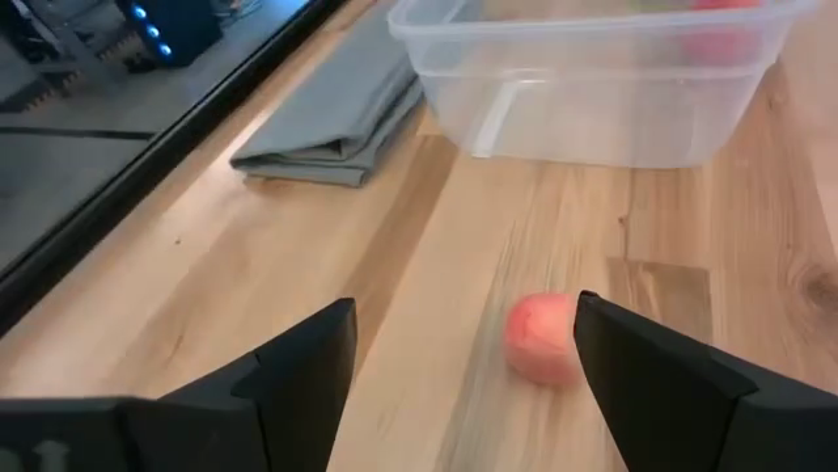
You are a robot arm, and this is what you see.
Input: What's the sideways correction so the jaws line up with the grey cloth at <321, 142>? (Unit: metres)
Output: Left: 0.074 metres
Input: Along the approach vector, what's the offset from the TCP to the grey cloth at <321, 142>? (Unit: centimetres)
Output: 17.1 centimetres
